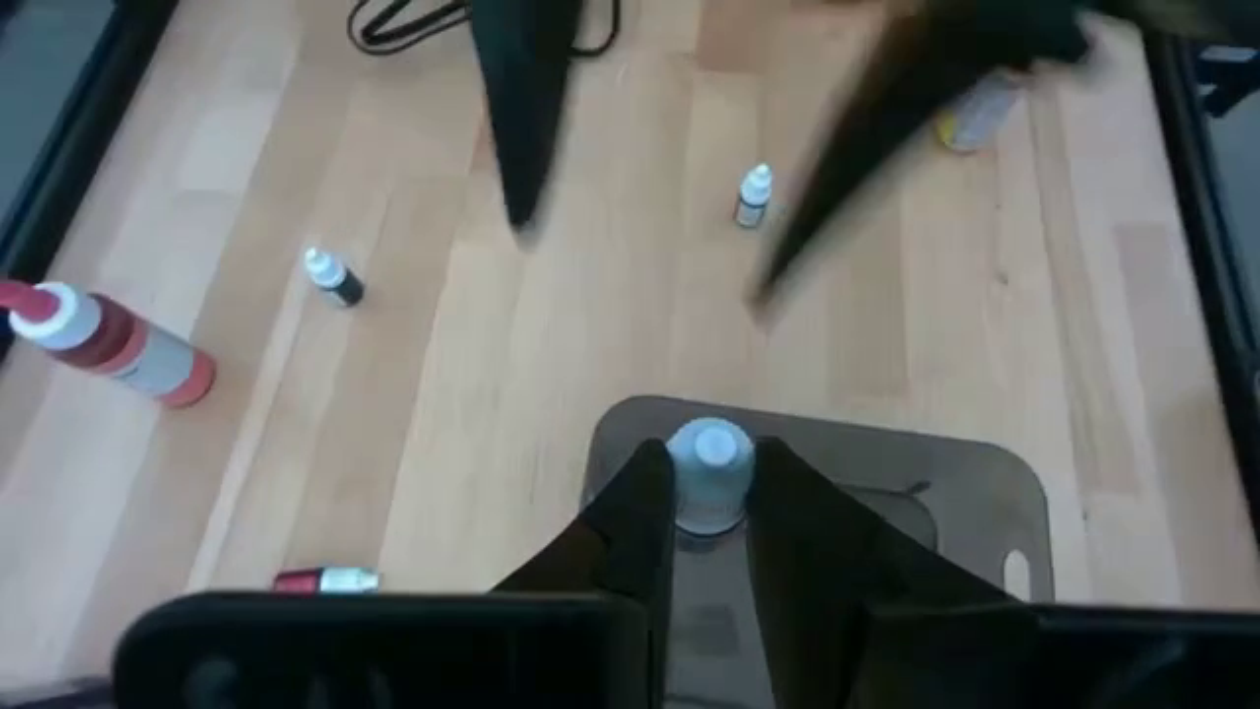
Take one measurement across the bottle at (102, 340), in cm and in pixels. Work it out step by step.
True size ≈ 3.4 cm
Edge pixels: (90, 371), (118, 304)
Size in the image = √((118 - 90)² + (371 - 304)²) = 73 px
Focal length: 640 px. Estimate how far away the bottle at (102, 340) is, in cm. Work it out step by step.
Distance from the camera = focal length × true size / size in the image = 640 × 3.4 / 73 = 29.8 cm
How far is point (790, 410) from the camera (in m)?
0.37
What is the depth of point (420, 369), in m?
0.37
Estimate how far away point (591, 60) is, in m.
0.46
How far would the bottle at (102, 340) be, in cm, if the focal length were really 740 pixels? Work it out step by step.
Distance from the camera = focal length × true size / size in the image = 740 × 3.4 / 73 = 34.5 cm
